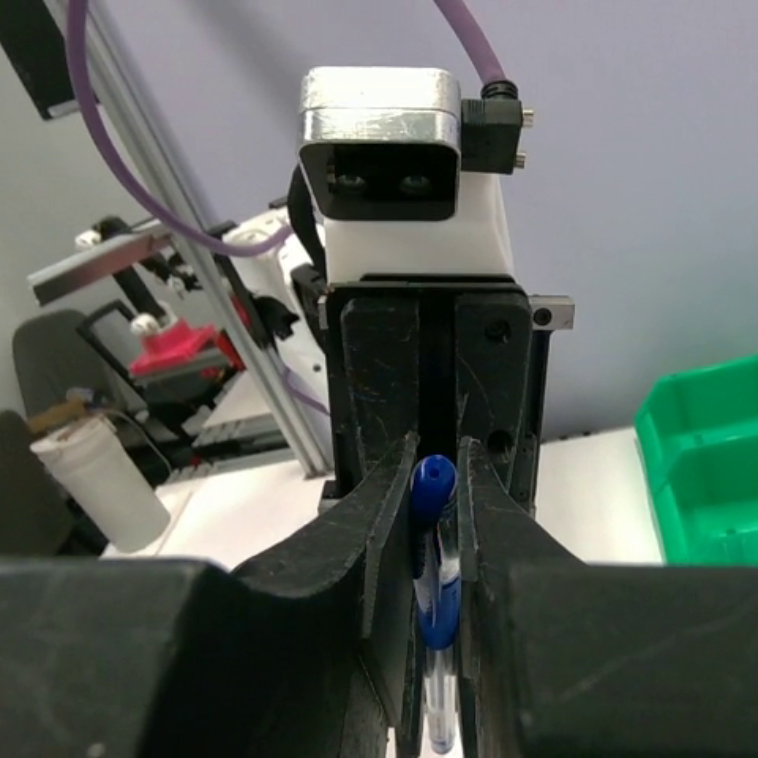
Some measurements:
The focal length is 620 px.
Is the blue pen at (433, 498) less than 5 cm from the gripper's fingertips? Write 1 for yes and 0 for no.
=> 1
